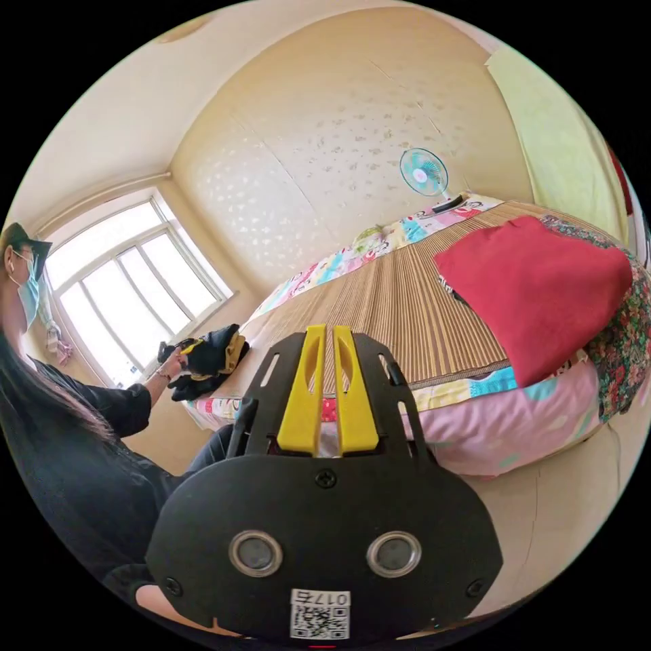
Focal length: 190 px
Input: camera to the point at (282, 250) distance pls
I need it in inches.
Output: 84.5 inches
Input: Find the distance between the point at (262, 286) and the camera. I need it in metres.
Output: 2.656 metres
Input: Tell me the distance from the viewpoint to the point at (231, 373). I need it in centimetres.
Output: 97.3 centimetres
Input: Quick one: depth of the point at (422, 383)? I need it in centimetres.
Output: 33.5 centimetres
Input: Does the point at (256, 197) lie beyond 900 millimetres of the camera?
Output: yes
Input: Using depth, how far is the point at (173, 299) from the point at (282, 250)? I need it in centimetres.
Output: 154.9 centimetres
